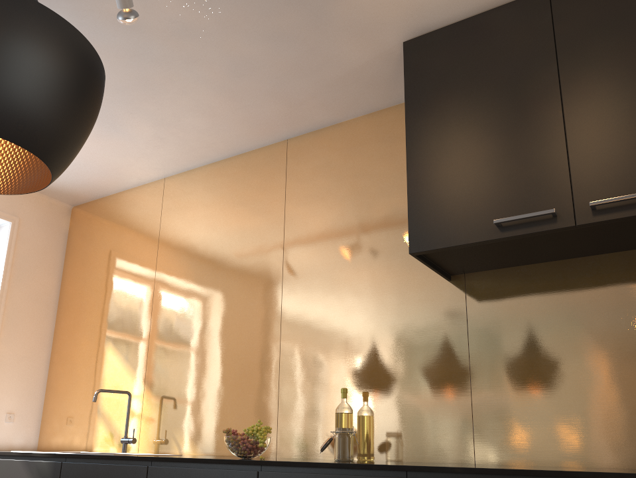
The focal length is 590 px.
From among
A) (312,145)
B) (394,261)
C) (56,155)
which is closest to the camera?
(56,155)

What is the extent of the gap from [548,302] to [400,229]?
0.83 meters

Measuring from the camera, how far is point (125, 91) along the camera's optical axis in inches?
128

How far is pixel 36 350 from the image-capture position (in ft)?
14.0

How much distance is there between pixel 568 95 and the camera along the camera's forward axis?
2.32 metres

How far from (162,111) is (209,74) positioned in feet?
1.59

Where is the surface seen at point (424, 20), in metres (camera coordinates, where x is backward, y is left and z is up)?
(-2.71, -0.48, 0.97)

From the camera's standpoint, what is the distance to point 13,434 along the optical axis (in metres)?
4.00

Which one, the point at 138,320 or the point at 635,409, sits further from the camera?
the point at 138,320

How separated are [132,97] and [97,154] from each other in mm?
796

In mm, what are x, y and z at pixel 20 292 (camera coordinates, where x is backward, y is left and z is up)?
(-4254, 2183, -391)

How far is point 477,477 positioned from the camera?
1852 mm

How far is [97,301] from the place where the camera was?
13.9ft

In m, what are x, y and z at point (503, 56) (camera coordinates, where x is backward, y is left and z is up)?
(-2.52, -0.77, 0.76)

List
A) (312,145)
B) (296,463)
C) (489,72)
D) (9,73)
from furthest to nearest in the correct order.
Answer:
(312,145)
(489,72)
(296,463)
(9,73)

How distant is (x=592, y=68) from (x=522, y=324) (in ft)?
3.54

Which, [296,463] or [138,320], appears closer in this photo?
[296,463]

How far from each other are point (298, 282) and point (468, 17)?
1585mm

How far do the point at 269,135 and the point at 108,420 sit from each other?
7.05 ft

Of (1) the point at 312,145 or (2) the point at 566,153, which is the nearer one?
(2) the point at 566,153

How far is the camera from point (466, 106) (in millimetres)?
2540

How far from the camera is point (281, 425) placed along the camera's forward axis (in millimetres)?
3098

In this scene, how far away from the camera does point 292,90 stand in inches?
127
